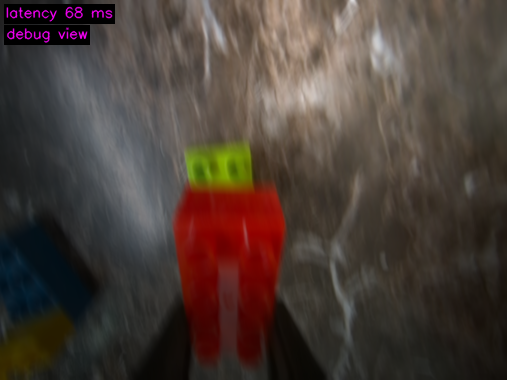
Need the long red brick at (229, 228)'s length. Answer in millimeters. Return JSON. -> {"value_mm": 64}
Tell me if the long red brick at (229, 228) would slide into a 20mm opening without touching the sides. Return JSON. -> {"value": false}
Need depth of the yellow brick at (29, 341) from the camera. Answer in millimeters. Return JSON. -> {"value_mm": 112}
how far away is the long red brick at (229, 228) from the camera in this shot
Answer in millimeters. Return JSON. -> {"value_mm": 63}
